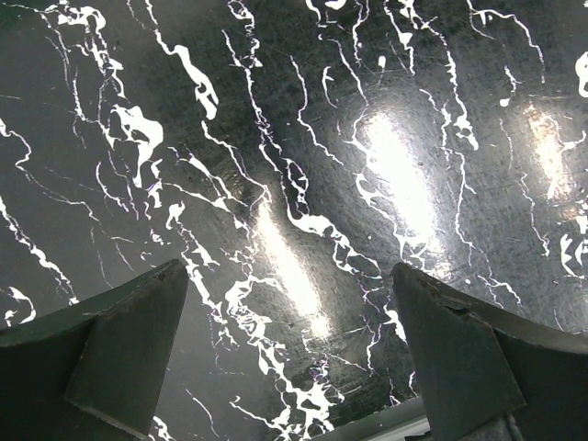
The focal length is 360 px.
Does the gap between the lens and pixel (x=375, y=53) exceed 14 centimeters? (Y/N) Y.
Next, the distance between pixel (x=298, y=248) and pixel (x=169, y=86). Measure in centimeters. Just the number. 14.7
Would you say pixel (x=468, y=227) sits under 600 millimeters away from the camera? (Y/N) Y.
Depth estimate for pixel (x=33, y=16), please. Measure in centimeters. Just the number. 23.8
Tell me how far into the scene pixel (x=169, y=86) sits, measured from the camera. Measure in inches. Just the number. 9.7
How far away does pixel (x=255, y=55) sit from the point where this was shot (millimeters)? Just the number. 242
